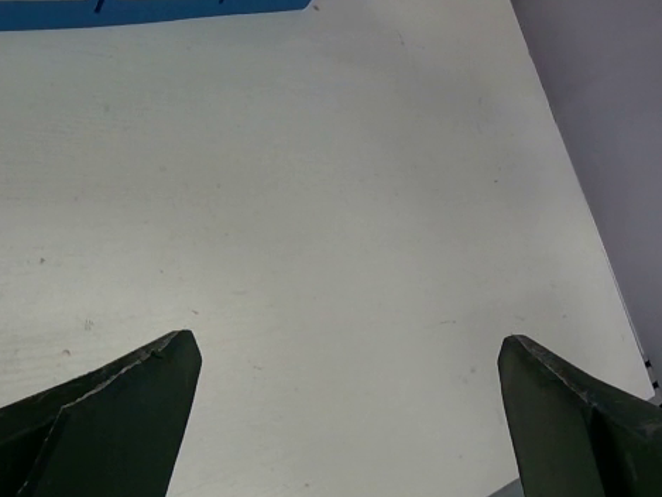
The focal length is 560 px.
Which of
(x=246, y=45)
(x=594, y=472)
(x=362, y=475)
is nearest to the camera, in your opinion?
(x=594, y=472)

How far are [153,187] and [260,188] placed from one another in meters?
0.083

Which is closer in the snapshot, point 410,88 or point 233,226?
point 233,226

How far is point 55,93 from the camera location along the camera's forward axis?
37.1cm

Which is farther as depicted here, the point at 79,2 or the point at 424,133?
the point at 424,133

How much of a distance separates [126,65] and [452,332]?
1.127 feet

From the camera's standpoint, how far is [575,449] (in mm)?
92

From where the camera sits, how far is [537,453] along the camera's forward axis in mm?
113

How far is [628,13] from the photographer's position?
0.748m

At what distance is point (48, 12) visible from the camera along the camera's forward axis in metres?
0.367

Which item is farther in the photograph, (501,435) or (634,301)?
(634,301)

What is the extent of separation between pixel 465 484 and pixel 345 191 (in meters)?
0.272

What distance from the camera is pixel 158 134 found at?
0.404 metres

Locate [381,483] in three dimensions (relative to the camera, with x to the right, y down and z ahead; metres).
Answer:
(0.038, 0.178, 0.406)

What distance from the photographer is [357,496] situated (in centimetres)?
39.1

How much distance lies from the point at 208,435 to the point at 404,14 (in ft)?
1.649

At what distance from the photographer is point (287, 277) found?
0.423m

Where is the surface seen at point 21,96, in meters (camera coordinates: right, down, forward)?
(-0.191, -0.093, 0.359)

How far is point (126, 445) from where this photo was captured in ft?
0.357

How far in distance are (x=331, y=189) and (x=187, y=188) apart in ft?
0.420

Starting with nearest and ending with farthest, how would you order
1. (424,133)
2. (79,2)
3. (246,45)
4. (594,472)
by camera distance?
(594,472), (79,2), (246,45), (424,133)

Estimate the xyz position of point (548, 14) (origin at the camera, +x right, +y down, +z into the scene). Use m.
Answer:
(0.330, -0.354, 0.839)

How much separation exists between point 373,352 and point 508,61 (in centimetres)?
49.0
